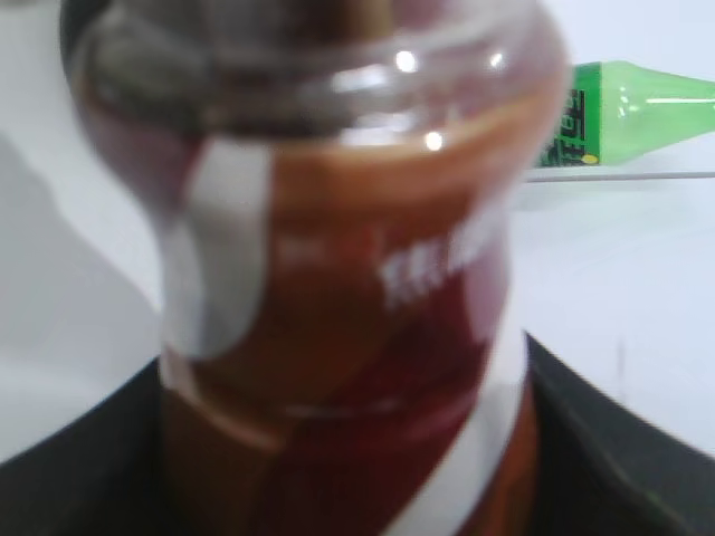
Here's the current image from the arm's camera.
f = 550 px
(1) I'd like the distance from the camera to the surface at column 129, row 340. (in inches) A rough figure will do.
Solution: 8 in.
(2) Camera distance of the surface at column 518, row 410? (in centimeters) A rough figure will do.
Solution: 10 cm.
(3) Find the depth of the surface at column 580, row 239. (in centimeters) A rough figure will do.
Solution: 20 cm.
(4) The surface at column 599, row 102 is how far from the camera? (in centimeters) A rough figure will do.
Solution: 15 cm.
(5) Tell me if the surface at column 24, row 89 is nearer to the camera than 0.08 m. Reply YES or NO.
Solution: NO.
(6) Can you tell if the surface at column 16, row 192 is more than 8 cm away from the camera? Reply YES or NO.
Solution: YES.
